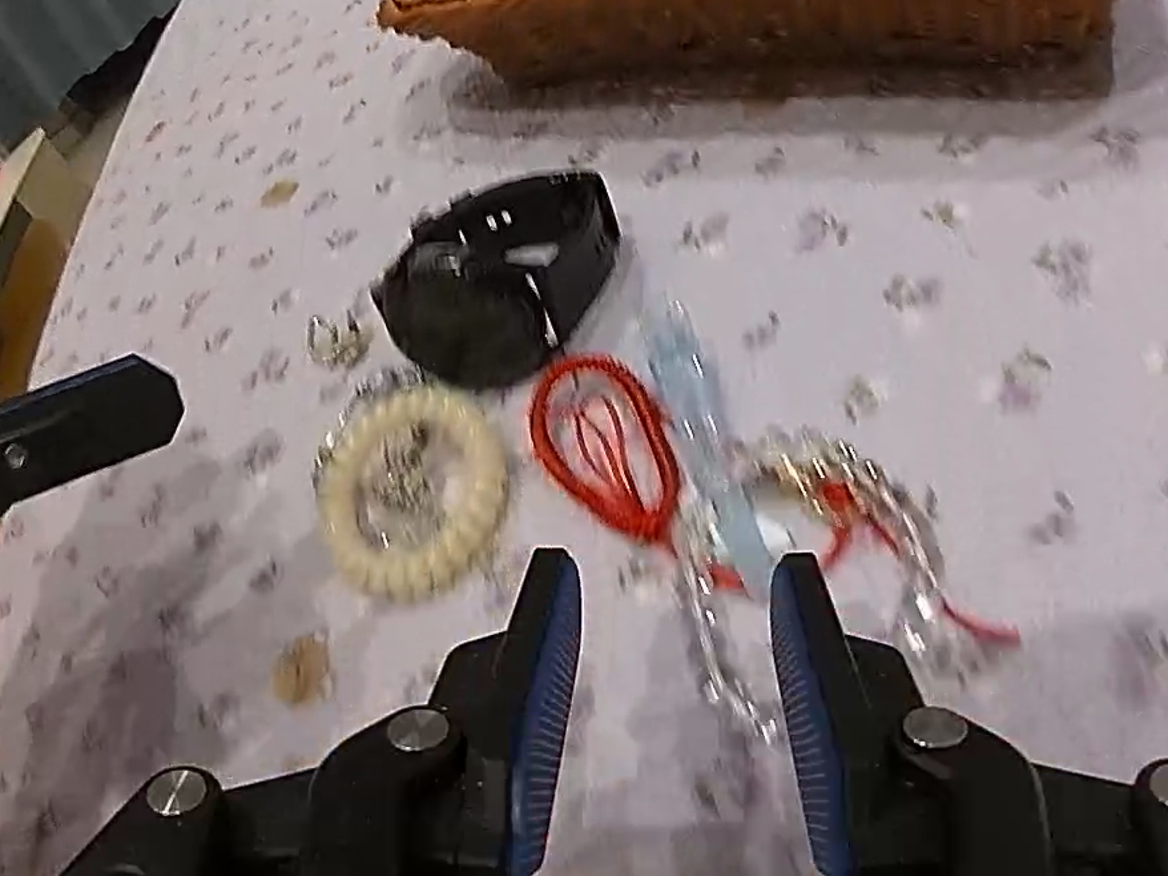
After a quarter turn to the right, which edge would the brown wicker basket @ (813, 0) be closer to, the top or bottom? bottom
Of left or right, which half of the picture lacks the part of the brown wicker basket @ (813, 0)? left
